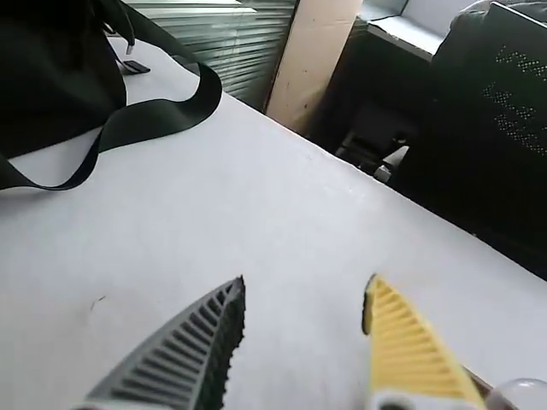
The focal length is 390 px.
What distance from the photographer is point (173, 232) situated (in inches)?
10.15

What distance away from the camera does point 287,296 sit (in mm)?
257

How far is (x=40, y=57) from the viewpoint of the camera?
26.0 cm

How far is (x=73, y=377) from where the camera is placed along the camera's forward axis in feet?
0.61

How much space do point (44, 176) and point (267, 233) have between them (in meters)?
0.15

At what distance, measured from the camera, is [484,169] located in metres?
0.46

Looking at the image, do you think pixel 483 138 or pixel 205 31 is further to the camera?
pixel 205 31

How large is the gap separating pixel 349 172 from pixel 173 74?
8.03 inches

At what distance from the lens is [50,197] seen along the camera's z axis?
0.794 feet

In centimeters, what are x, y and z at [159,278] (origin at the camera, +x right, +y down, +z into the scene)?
(-6.5, 4.7, 23.3)

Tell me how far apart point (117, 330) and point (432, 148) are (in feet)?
1.39

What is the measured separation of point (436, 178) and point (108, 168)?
1.308 feet

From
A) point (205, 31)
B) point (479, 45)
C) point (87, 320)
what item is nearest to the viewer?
point (87, 320)

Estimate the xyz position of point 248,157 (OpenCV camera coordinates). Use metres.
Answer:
(-0.017, -0.037, 0.331)

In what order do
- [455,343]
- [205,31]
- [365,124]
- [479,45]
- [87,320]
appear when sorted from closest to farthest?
[87,320] → [455,343] → [479,45] → [205,31] → [365,124]

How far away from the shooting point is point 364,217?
0.34 m

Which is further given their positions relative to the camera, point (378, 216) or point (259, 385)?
point (378, 216)

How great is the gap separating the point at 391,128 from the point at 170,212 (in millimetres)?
1130

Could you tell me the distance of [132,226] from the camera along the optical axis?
0.819ft

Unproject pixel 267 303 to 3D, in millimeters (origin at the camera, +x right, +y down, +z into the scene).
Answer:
(0, 66, 248)

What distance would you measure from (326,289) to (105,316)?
143mm

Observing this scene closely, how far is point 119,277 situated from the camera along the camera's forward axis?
8.85 inches
